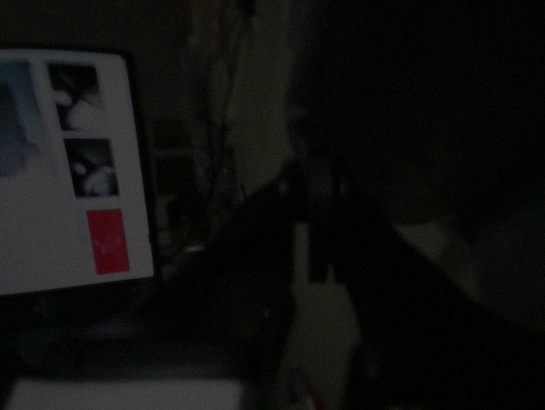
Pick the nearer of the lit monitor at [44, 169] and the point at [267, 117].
The point at [267, 117]
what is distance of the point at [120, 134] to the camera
56.9 centimeters
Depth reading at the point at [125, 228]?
59.5 centimeters
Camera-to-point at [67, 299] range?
59.7 centimeters
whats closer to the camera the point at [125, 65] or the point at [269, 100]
The point at [269, 100]
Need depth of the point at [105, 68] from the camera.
55.0 centimeters
